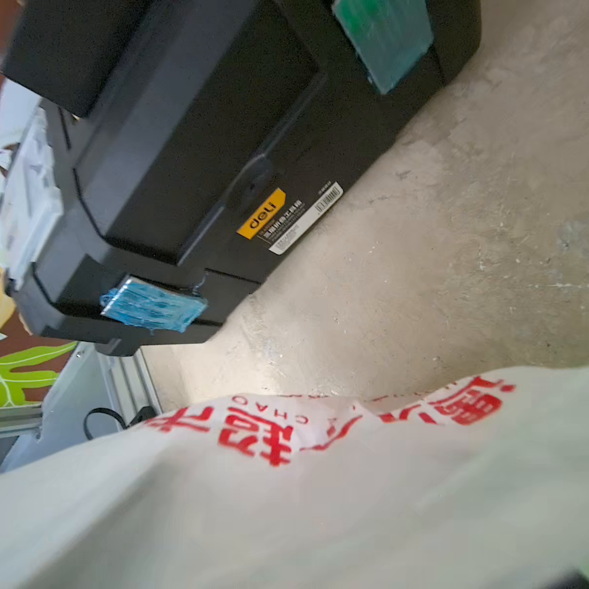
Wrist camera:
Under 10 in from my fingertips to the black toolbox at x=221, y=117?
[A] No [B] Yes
B

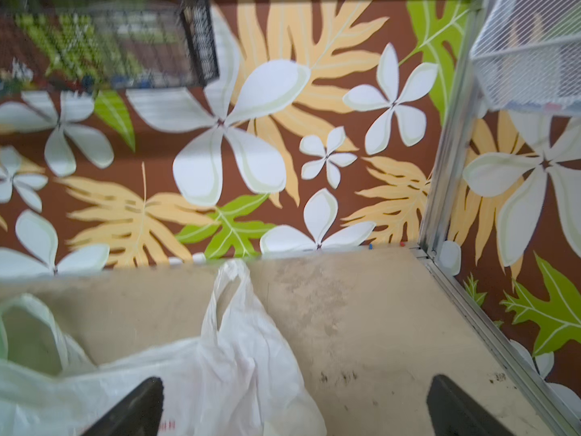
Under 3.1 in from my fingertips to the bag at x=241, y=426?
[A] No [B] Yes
A

